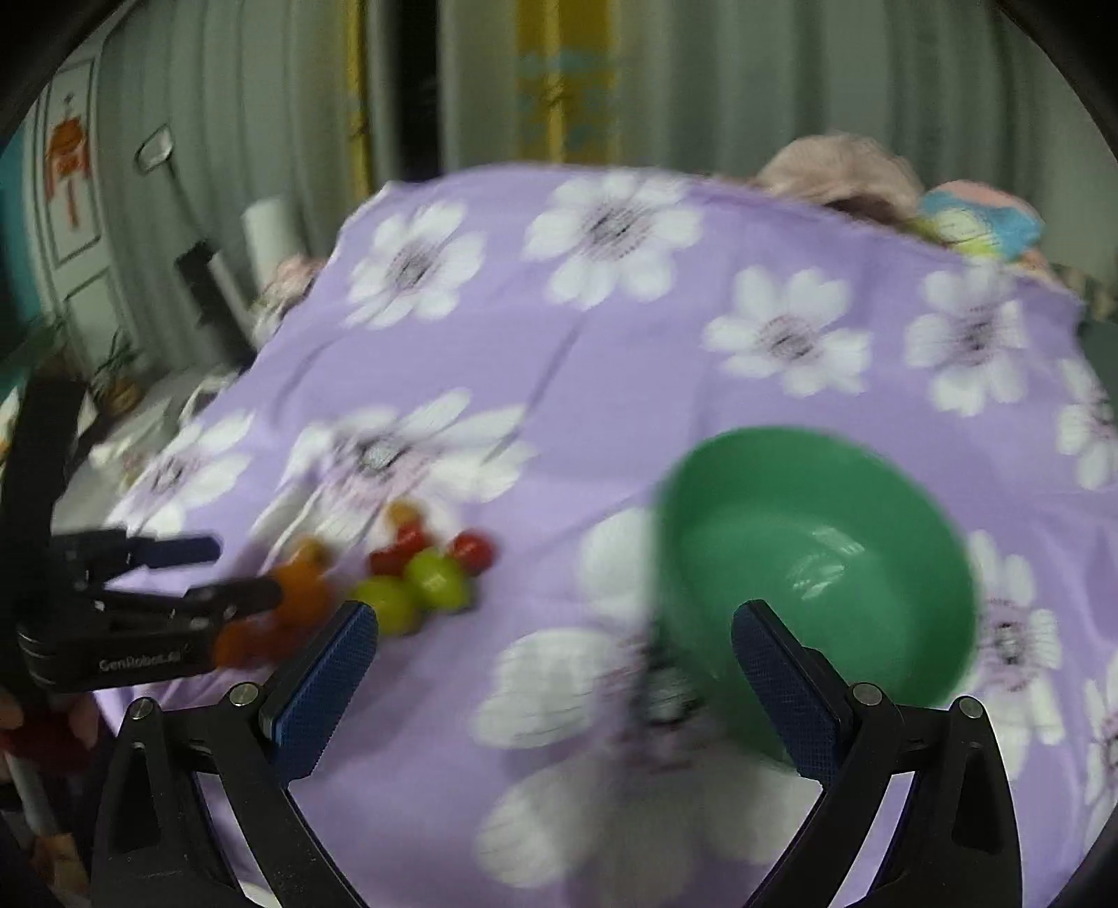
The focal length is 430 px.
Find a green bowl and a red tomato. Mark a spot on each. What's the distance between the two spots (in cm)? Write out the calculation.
Green bowl: at (801, 522), depth ≈ 28.3 cm
Red tomato: at (472, 547), depth ≈ 28.1 cm
Gap across the image ≈ 23.9 cm
Depth gap = 28.3 − 28.1 = 0.2 cm
Total distance = √(gap across the image² + depth gap²) = √(23.9² + 0.2²) = 23.9 cm
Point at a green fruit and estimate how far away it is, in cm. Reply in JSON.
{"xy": [432, 572], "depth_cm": 25.4}
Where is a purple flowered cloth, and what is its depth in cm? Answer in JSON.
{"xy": [506, 348], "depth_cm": 51.8}
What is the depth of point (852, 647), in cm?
22.1
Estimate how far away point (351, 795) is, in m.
0.168
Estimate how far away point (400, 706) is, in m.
0.215
